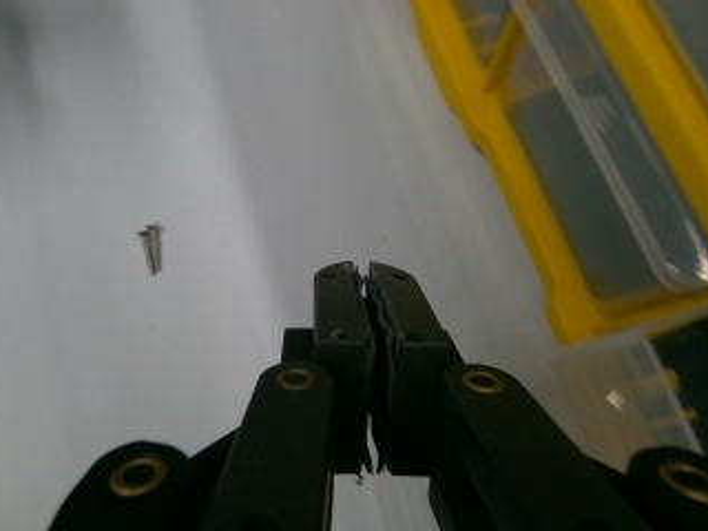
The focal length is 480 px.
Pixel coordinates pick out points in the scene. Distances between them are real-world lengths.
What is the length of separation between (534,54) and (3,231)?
0.282 metres

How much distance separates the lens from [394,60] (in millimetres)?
276

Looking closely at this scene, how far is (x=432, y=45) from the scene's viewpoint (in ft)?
0.848

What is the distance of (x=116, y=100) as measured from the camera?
273 millimetres

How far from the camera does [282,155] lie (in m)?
0.262

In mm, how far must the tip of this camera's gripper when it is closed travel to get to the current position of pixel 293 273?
136

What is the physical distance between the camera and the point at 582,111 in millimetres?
159

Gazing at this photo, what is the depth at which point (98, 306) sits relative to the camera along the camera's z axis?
241mm

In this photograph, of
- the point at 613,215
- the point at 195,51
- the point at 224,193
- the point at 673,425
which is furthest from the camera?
the point at 195,51

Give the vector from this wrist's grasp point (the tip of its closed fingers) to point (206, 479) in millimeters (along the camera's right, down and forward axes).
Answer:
(-17, 20, -56)

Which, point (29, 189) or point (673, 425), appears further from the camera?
point (29, 189)

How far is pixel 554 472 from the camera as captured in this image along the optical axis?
0.178 feet

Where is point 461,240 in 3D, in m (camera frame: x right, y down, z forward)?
(0.053, -0.013, 0.249)

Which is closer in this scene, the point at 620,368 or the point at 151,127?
the point at 620,368

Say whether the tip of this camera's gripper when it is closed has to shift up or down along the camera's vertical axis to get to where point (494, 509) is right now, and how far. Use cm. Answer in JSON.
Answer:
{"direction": "down", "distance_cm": 2.1}

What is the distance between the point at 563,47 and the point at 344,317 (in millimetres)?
136

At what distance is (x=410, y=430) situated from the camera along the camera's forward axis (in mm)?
77

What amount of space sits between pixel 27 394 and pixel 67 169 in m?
0.126

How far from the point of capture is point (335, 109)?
0.882 ft

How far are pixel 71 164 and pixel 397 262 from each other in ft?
0.633

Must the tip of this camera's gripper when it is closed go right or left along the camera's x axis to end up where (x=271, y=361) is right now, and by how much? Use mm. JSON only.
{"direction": "left", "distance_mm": 40}

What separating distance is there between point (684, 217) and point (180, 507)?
0.491 ft

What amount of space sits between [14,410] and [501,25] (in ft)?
0.985

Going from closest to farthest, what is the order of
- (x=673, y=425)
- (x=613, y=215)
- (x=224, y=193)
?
1. (x=613, y=215)
2. (x=673, y=425)
3. (x=224, y=193)

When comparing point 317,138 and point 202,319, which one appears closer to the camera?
point 202,319

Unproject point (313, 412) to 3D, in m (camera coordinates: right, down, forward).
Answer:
(-0.005, 0.019, 0.062)

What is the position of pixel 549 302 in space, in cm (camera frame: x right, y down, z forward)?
(8.8, 1.7, 22.6)
